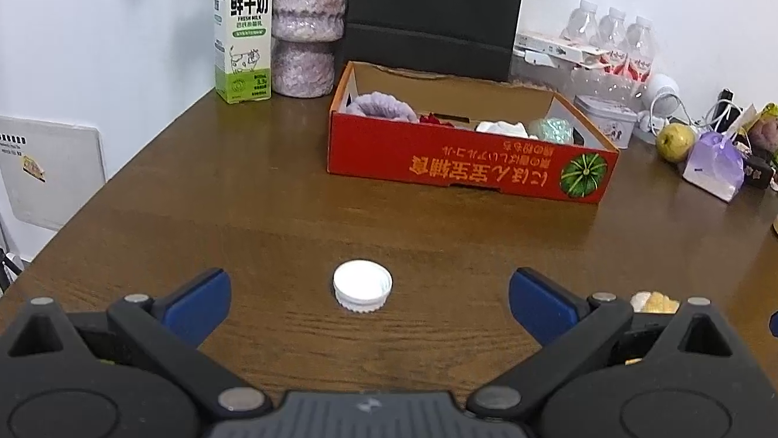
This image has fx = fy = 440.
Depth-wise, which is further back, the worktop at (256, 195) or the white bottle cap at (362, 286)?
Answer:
That would be the worktop.
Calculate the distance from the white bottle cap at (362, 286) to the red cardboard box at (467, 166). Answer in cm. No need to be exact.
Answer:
Around 21 centimetres, point to point.
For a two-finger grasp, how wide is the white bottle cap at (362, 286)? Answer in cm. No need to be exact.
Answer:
About 4 centimetres.
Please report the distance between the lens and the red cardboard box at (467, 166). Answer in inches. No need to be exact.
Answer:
18 inches or so.
